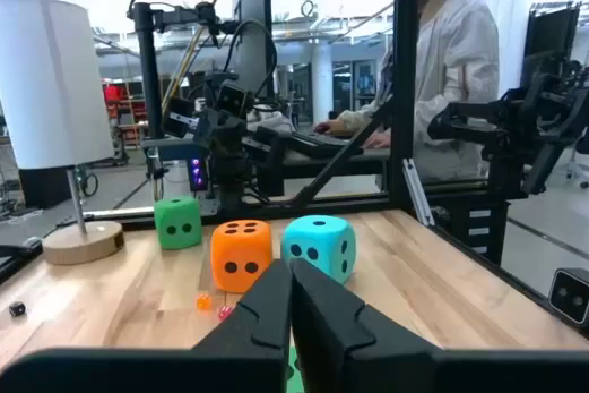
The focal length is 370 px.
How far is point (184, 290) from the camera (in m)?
0.514
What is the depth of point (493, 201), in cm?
79.5
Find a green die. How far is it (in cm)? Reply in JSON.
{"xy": [176, 211], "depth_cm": 64.8}
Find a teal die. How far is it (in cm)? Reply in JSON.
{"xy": [319, 238], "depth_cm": 46.8}
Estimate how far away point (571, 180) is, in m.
3.869
